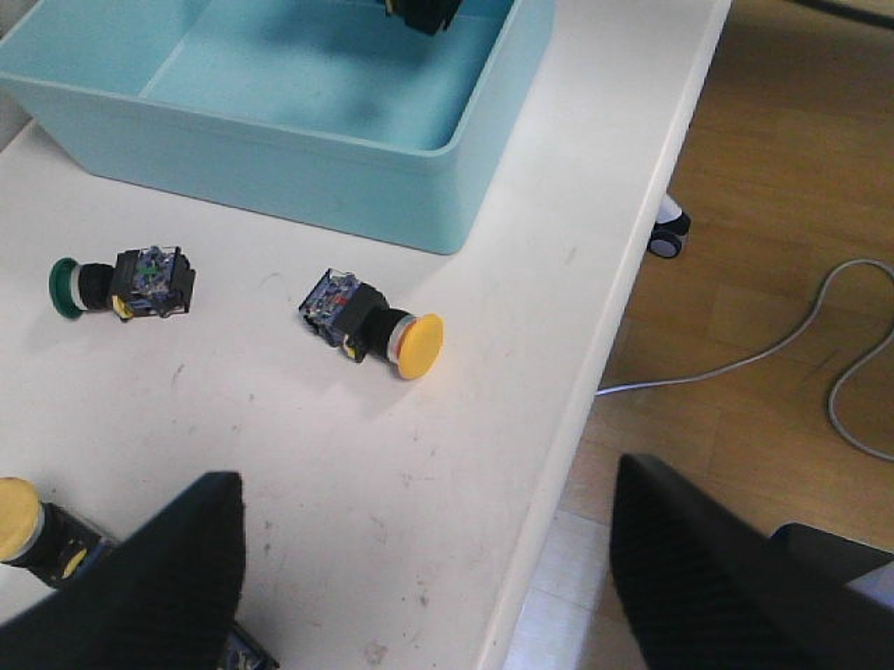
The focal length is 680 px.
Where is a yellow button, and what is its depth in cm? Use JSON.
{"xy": [423, 338], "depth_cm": 36.7}
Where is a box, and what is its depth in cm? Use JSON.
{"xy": [317, 112], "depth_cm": 49.6}
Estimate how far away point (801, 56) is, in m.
1.615
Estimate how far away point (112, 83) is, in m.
0.500
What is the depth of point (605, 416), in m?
1.238
